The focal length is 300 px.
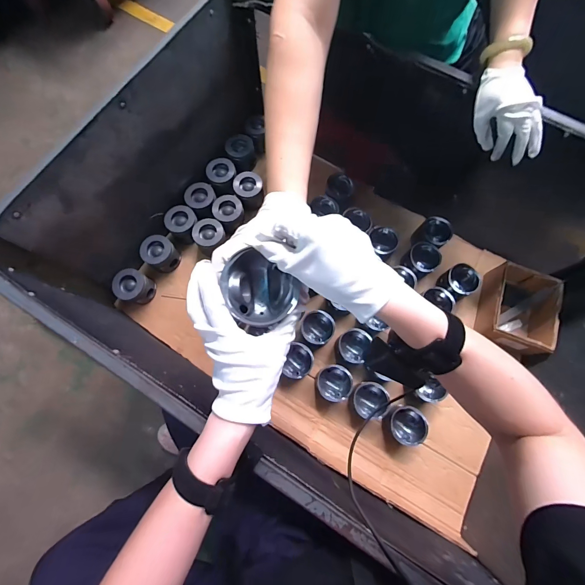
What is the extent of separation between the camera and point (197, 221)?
85.7cm

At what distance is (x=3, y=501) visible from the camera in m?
0.918

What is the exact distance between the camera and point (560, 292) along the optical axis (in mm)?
754

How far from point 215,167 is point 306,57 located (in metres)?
0.587

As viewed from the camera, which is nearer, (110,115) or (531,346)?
(110,115)

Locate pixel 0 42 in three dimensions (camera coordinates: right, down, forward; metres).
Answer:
(-1.403, -1.203, 1.459)

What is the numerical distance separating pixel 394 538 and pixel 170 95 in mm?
997

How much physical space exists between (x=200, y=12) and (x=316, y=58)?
430mm

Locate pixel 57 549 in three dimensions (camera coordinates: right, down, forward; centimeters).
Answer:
(-43.9, 48.0, 56.8)

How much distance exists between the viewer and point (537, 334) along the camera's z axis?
78.5 cm

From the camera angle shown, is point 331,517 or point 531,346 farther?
point 531,346

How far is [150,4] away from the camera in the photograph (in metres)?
1.689

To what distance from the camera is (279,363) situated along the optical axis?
318 mm

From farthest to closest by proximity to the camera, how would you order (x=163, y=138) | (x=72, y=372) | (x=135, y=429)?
(x=72, y=372)
(x=135, y=429)
(x=163, y=138)

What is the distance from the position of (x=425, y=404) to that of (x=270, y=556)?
0.521 metres

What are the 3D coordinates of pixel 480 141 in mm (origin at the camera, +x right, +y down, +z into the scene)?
(351, -282, 567)

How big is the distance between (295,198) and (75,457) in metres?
1.108

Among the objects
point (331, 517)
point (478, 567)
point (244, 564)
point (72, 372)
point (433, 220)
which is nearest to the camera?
point (331, 517)

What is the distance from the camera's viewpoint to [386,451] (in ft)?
2.418

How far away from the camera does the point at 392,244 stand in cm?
82.4

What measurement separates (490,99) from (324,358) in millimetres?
646

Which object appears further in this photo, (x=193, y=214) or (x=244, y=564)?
(x=193, y=214)

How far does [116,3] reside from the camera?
5.173ft
